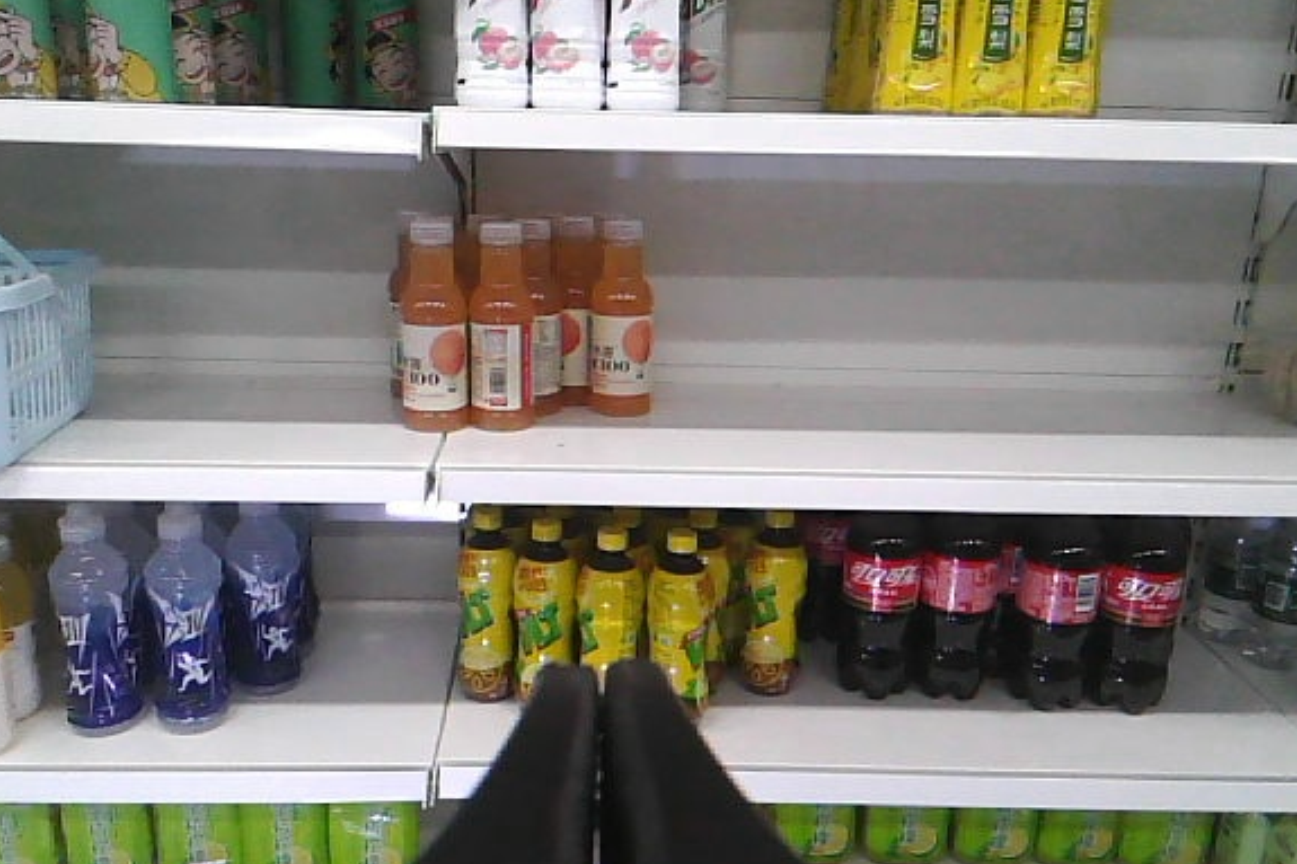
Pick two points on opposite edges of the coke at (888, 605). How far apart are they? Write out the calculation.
Physical size ≈ 7.1 cm
Endpoints: (845, 602), (915, 607)
Size in the image = √((915 − 845)² + (607 − 602)²) = 70 px
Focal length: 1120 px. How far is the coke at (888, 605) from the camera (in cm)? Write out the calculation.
Distance from the camera = focal length × physical size ÷ size in the image = 1120 × 7.1 ÷ 70 = 113.6 cm
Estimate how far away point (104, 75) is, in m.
0.897
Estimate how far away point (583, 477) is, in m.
0.969
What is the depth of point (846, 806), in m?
1.280
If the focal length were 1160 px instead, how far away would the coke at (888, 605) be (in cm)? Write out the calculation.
Distance from the camera = focal length × physical size ÷ size in the image = 1160 × 7.1 ÷ 70 = 117.7 cm
